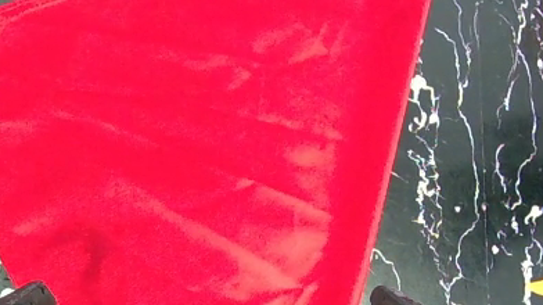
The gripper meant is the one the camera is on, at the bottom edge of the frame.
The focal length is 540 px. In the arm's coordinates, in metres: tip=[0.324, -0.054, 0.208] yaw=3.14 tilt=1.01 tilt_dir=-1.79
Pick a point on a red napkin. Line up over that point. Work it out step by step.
Red napkin: pixel (166, 131)
Going straight down, the gripper lands at: (113, 289)
Gap right in the picture ~ 0.031 m
Gap up in the picture ~ 0.103 m
Picture right, in the arm's axes = (cos(yaw), sin(yaw)) = (cos(3.14), sin(3.14)) = (-1.000, 0.002)
Picture up, in the arm's axes = (-sin(yaw), cos(yaw)) = (-0.002, -1.000)
Move = gap right * picture right + gap up * picture up = 0.031 * (-1.000, 0.002) + 0.103 * (-0.002, -1.000) = (-0.031, -0.103) m
Target = tip + move = (0.324, -0.054) + (-0.031, -0.103) = (0.293, -0.157) m
Length of the move = sqrt((-0.031)**2 + (-0.103)**2) = 0.108 m
Lined up to begin with (within 0.02 m)? 0.108 >= 0.02, so no
